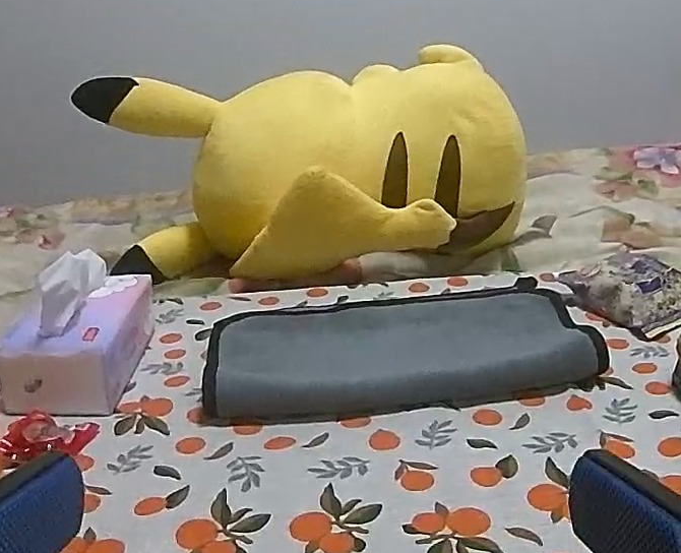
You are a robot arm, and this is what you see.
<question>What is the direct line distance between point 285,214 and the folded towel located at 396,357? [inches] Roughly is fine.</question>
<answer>9 in</answer>
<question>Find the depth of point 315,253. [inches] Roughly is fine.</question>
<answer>31 in</answer>
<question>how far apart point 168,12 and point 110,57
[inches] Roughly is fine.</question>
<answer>7 in</answer>
